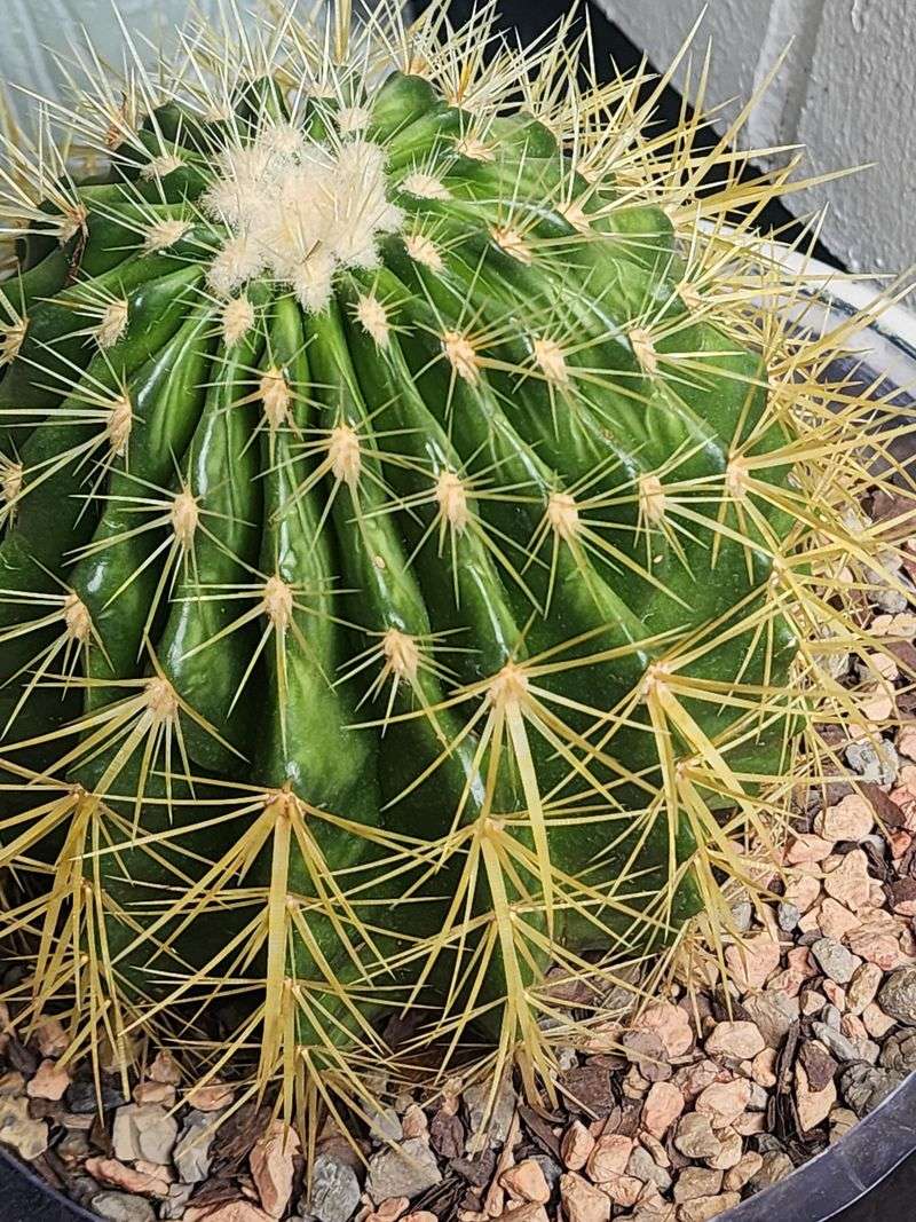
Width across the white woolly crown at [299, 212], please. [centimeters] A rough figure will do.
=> 5
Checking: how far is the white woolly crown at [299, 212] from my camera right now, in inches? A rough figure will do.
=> 24
